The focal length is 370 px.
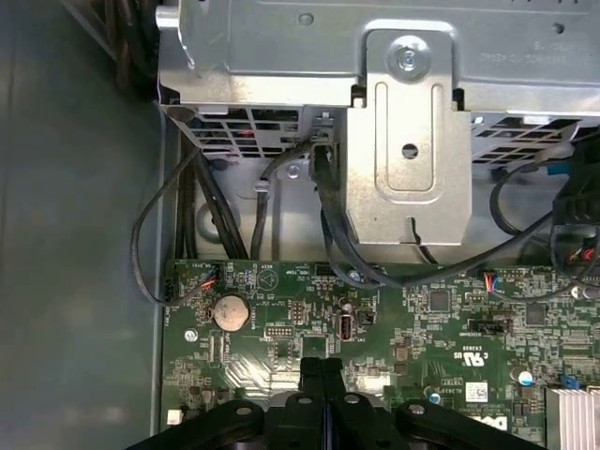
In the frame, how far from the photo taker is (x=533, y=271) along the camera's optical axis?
22.2 cm

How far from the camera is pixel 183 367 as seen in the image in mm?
216

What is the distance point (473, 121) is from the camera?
0.504 feet

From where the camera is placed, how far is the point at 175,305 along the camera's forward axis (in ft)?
0.66

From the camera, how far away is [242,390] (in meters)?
0.22

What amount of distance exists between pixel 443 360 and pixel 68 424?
0.19 metres

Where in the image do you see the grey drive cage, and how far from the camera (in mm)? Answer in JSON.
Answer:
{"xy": [403, 141], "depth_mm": 142}

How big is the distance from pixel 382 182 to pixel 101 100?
0.12 metres

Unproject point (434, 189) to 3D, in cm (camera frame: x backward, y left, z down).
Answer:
(-14.1, -5.2, -1.5)

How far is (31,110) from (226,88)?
2.55 inches

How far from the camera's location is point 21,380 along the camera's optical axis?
10.5 centimetres

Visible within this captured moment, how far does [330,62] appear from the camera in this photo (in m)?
0.14

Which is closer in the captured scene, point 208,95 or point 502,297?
point 208,95

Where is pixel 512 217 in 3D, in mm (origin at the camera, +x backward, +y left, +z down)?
(-238, -138, -8)

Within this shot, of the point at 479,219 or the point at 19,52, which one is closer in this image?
the point at 19,52

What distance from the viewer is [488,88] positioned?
0.15 meters

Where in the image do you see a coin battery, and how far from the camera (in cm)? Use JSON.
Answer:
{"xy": [227, 312], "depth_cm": 21.2}

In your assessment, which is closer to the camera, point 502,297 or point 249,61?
point 249,61

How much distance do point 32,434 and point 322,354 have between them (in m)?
0.14
